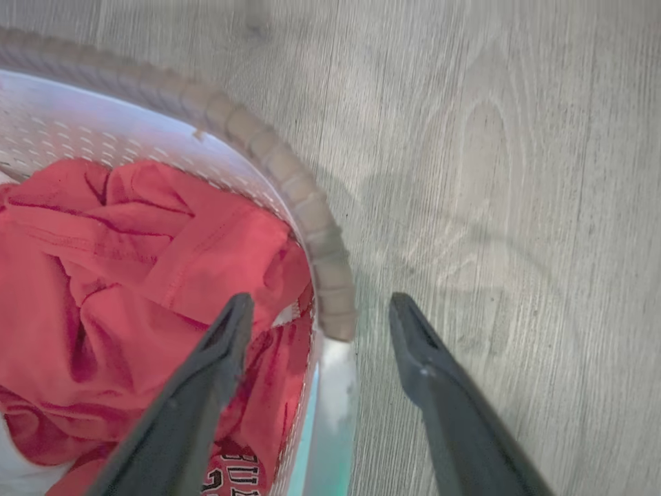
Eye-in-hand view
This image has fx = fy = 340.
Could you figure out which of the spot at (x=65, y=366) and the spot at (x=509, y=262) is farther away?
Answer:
the spot at (x=509, y=262)
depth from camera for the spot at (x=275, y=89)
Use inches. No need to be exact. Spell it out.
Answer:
ten inches
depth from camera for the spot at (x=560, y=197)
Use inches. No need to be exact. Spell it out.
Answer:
ten inches
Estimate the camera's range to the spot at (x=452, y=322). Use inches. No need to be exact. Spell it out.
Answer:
ten inches
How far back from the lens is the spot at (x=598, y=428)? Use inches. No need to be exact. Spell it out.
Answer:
ten inches
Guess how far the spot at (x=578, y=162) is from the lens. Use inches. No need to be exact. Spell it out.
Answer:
ten inches
